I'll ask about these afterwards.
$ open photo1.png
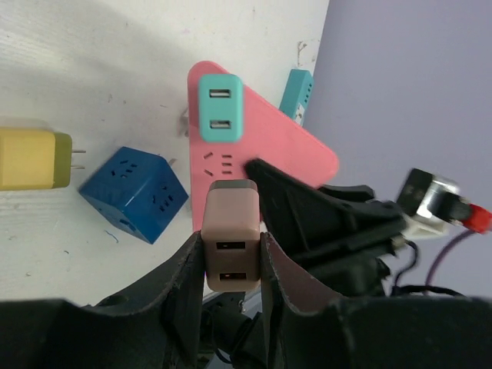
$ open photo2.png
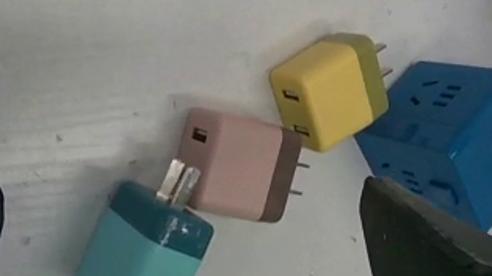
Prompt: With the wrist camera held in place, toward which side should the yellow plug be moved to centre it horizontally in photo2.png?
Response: left

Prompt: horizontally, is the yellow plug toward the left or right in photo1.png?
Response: left

